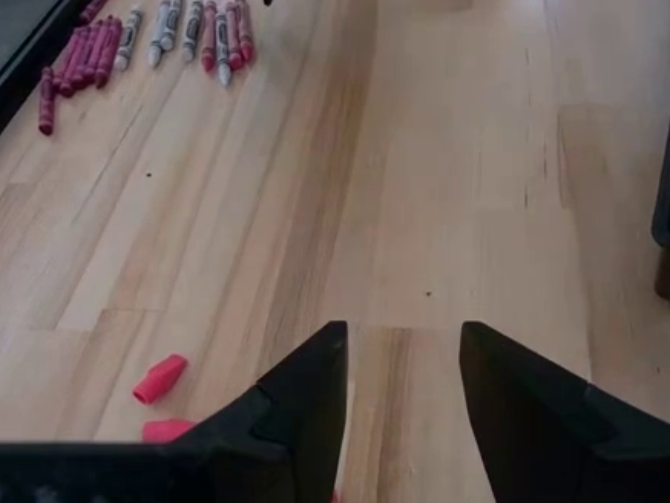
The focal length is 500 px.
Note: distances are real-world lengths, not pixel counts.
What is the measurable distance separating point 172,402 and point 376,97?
0.207m

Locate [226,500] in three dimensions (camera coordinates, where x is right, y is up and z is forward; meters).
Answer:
(-0.008, -0.018, 0.035)

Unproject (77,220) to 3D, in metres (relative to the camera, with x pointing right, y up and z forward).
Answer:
(-0.153, 0.019, 0.305)

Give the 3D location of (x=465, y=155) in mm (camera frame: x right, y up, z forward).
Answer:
(70, 51, 263)

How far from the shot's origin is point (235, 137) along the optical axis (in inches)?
12.45

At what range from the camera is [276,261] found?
25.2cm

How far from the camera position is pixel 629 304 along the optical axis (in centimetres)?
19.6

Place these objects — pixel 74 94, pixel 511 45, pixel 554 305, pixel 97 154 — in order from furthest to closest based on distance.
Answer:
pixel 74 94 → pixel 97 154 → pixel 511 45 → pixel 554 305

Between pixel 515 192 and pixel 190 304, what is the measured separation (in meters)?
0.170

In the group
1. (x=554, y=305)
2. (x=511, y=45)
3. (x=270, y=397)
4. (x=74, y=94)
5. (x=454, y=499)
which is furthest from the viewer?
(x=74, y=94)

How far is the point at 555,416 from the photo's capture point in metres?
0.064

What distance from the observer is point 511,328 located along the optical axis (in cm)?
20.2

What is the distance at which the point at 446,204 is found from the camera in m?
0.247

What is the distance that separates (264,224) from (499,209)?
12.1 centimetres

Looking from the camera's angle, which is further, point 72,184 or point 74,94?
point 74,94

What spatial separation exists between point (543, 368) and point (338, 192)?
200 mm

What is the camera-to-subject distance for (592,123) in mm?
255

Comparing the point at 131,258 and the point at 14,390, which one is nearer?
the point at 14,390

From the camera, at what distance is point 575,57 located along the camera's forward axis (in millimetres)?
286

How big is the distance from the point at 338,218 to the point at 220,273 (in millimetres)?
66

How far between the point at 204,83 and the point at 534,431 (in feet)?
1.128

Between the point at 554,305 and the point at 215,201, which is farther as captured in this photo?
the point at 215,201

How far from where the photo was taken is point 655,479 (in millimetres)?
46
